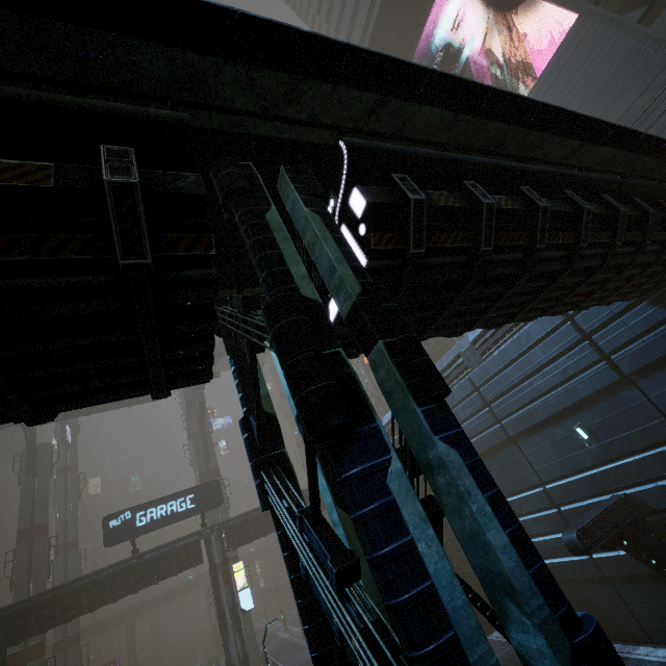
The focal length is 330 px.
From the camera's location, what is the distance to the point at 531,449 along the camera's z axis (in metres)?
15.7

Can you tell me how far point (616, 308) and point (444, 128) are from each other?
10955 mm

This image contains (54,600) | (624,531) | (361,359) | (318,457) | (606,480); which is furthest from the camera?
(361,359)

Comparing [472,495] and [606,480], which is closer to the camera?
[472,495]

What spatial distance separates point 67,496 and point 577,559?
51.9m

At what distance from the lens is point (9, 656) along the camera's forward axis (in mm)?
25984

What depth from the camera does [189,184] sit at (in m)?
3.10

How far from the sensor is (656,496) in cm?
1163

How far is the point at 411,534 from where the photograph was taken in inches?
84.8

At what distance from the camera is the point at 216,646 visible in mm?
57562

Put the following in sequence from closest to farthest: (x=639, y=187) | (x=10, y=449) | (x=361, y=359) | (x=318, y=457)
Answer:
(x=318, y=457) → (x=639, y=187) → (x=361, y=359) → (x=10, y=449)

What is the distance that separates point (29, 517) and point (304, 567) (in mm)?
42236

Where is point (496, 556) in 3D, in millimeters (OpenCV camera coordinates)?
(1100, 1498, 2234)

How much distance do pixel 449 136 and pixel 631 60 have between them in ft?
77.2

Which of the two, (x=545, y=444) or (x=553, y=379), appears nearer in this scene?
(x=553, y=379)

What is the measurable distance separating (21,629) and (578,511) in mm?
32243

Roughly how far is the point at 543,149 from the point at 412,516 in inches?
285

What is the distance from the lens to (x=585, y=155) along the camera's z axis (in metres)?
7.06

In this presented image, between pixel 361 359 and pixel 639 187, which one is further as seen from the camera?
pixel 361 359

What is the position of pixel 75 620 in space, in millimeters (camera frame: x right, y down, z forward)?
(-27215, 30404, 35188)

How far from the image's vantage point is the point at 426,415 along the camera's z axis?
2.75 meters

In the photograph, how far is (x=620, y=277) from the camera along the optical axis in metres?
8.44

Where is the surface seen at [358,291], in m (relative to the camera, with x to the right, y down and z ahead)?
(0.26, -0.42, 3.44)
